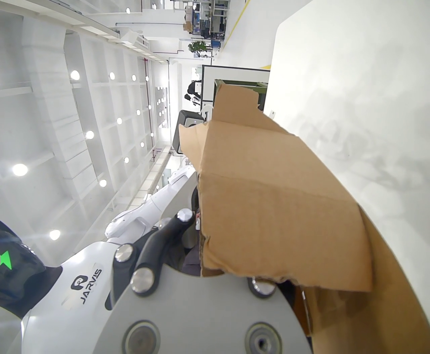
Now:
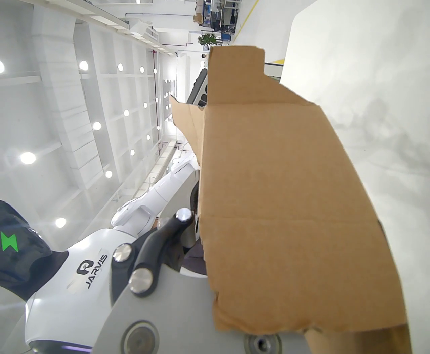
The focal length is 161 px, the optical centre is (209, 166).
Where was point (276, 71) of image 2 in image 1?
[264, 76]
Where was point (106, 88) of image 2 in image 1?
[98, 97]
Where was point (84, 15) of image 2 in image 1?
[74, 25]
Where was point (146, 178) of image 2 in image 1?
[141, 186]
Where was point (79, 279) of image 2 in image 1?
[74, 295]
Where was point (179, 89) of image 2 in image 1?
[171, 95]
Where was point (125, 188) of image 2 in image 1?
[120, 197]
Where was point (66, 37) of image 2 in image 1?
[56, 47]
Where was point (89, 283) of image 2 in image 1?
[84, 299]
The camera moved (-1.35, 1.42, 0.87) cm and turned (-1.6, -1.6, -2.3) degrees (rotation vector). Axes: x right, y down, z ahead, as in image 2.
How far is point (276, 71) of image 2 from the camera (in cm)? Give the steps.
In image 1: (264, 76)
Lens distortion: small
Without the rotation = (264, 76) rotated by (1.6, 1.6, 2.3) degrees = (274, 71)
Shift in x = 274 - 276 = -2 px, too small to triangulate
Depth ≈ 136.1 cm
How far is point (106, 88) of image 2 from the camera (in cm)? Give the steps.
In image 1: (98, 97)
Lens distortion: small
Without the rotation = (98, 97) rotated by (1.6, 1.6, 2.3) degrees = (106, 89)
Shift in y = 89 - 88 = 1 px, too small to triangulate
Depth ≈ 467.6 cm
